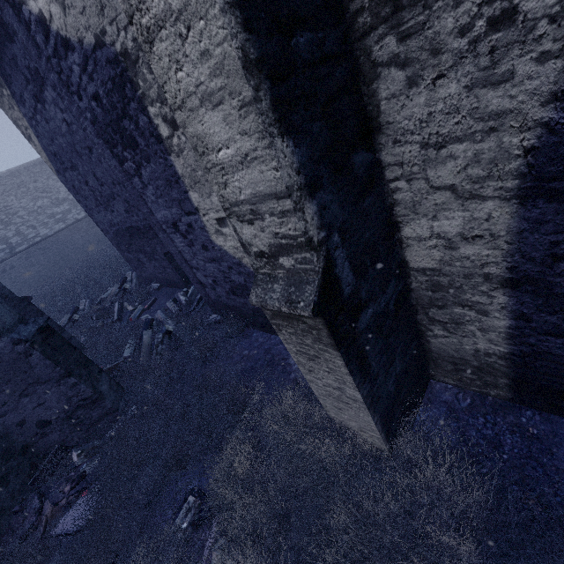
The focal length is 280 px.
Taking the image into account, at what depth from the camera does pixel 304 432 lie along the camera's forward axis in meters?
3.26

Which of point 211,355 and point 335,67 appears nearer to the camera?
point 335,67

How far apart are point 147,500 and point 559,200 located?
4727mm

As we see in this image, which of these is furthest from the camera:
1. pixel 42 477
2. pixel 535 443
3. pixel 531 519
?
pixel 42 477

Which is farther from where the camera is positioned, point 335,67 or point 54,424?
point 54,424

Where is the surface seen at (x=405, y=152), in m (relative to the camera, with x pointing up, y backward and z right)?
(0.91, -1.98, 0.87)

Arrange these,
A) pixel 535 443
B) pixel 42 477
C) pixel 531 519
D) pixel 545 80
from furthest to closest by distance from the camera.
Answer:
pixel 42 477
pixel 535 443
pixel 531 519
pixel 545 80

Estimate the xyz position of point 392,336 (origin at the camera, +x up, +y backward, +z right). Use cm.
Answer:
(-49, -256, 100)

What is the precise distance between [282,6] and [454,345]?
9.97 ft

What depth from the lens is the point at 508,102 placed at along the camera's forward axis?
1526mm

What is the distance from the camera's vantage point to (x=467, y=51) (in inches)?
58.9

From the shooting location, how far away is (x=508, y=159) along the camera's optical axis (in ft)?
5.50

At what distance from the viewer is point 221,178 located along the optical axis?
1.72 metres

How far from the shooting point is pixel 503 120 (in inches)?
62.4

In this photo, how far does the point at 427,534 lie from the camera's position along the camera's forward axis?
2.13m

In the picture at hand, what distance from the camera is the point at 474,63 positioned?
4.95 ft

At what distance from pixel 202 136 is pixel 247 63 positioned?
1.63 ft

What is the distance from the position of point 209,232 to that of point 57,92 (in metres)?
3.18

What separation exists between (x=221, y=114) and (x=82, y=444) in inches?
225

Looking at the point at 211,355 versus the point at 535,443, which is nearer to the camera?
the point at 535,443

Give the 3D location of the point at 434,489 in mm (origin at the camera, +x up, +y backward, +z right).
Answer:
(-1735, -2357, 1271)

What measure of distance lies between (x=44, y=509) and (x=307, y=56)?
20.3 feet

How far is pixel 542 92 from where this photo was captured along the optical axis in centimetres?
143
